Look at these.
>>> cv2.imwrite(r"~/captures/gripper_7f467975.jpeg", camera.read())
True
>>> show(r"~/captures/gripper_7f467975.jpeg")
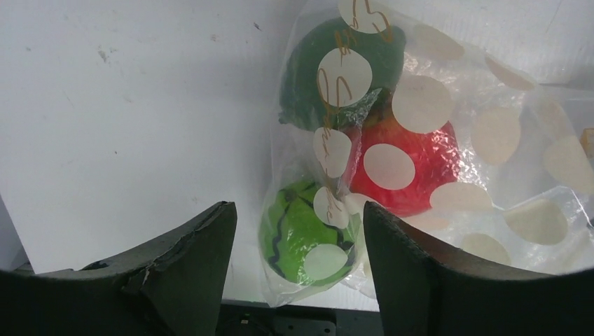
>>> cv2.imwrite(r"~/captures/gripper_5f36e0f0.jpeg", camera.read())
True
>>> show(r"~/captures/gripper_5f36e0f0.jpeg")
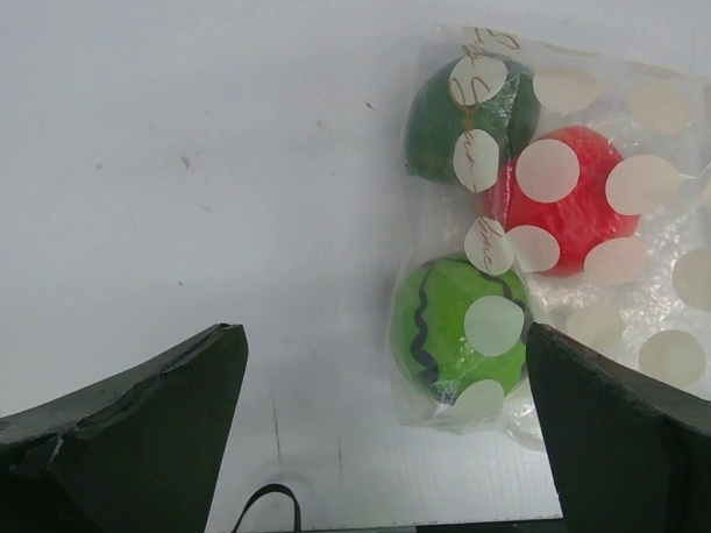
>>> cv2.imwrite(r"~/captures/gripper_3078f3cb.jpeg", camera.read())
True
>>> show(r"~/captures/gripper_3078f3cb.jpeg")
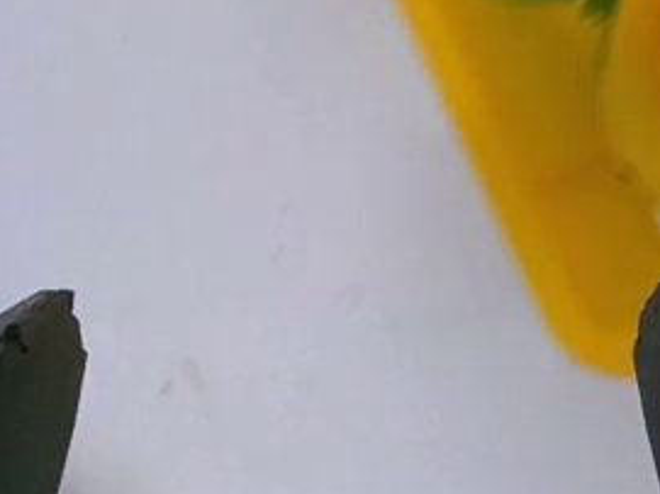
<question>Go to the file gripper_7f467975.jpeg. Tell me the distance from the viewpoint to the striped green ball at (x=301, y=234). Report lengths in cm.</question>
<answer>20.7</answer>
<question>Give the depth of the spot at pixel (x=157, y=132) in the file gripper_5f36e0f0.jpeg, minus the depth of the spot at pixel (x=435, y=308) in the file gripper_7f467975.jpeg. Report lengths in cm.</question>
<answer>29.9</answer>
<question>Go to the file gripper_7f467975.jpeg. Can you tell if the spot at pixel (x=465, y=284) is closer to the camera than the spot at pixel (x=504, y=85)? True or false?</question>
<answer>True</answer>
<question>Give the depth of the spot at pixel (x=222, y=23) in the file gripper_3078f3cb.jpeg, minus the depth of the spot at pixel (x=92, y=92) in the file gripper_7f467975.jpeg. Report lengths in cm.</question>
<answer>10.7</answer>
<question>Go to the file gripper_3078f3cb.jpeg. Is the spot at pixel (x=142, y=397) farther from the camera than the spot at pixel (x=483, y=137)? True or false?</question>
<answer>True</answer>
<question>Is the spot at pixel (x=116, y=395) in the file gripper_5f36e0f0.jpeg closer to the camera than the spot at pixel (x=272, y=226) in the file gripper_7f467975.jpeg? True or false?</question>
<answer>True</answer>
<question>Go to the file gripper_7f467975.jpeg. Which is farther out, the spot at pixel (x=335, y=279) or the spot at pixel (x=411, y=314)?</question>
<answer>spot at pixel (x=335, y=279)</answer>
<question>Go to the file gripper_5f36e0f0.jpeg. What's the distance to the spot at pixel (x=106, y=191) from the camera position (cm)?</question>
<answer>37.3</answer>
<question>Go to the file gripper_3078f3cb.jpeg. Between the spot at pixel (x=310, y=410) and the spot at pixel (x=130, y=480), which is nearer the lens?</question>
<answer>spot at pixel (x=310, y=410)</answer>
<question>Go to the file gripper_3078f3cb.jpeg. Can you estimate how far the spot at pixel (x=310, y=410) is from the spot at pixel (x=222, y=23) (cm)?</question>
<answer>14.3</answer>
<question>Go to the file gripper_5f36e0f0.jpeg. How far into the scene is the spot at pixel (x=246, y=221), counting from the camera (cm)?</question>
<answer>34.7</answer>
